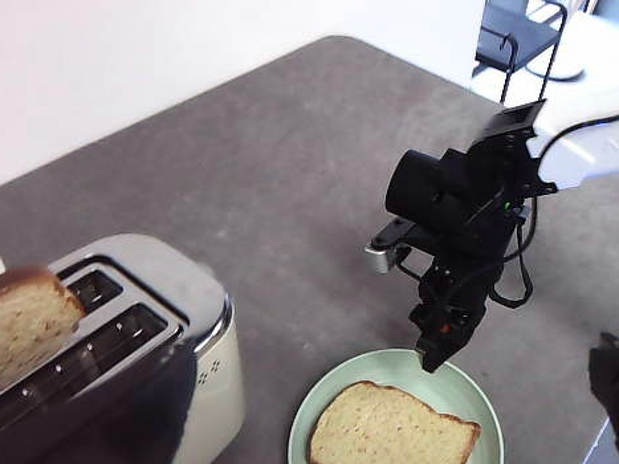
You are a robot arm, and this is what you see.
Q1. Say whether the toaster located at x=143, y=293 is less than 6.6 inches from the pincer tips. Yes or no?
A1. no

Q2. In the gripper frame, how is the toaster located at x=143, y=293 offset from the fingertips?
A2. 7.8 inches to the left, 5.4 inches down, 12.2 inches forward

